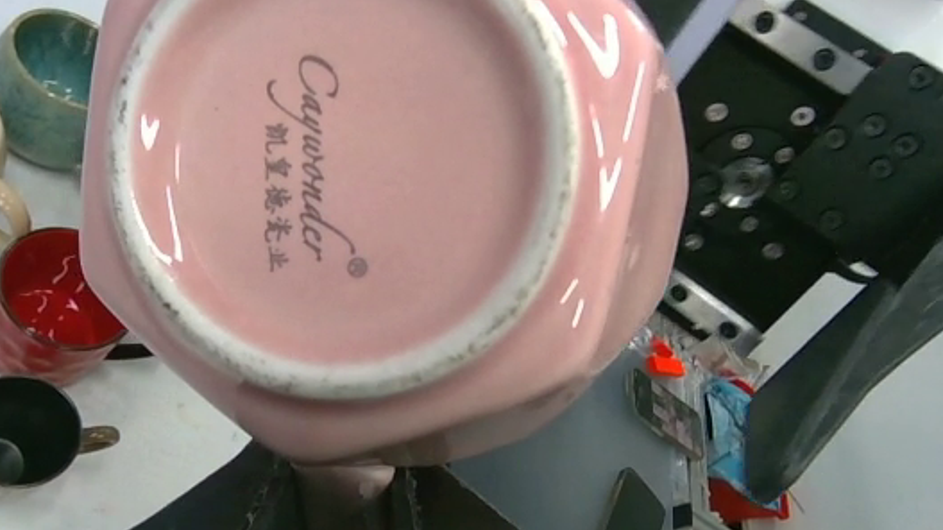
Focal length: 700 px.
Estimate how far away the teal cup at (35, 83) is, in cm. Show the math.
True size ≈ 11.3 cm
Opposite edges: (25, 160), (45, 9)
Size in pixels = √((45 - 25)² + (160 - 9)²) = 152 px
Distance = focal length · true size / size in pixels = 700 · 11.3 / 152 = 52.0 cm
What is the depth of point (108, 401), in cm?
51.4
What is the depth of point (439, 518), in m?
0.086
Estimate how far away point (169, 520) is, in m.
0.084
